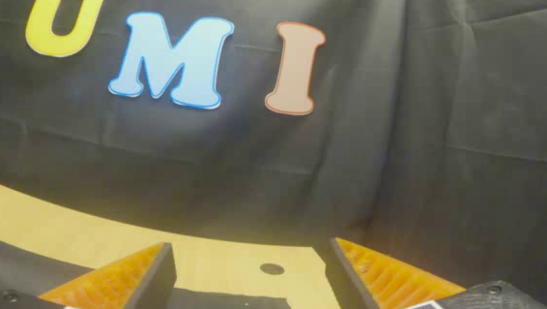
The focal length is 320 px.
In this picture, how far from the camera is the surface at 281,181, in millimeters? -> I'd estimate 942mm.
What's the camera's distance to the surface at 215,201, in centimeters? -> 90.2cm.
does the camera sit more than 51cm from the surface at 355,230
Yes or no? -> Yes.
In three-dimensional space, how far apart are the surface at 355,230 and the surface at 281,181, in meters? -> About 0.310m.
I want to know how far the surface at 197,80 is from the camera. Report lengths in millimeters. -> The camera is 832mm from the surface at 197,80.
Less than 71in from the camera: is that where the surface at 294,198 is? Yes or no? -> Yes.
